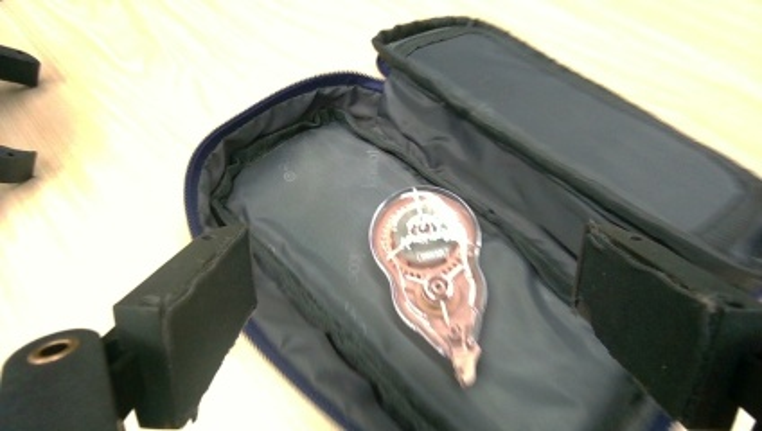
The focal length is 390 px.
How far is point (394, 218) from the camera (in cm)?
20.4
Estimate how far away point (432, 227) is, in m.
0.200
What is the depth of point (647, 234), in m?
0.151
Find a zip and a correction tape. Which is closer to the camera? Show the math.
Zip: at (340, 78), depth ~ 22.4 cm
Correction tape: at (425, 236), depth ~ 19.8 cm
Compare the depths: 19.8 < 22.4
Closer to the camera: correction tape
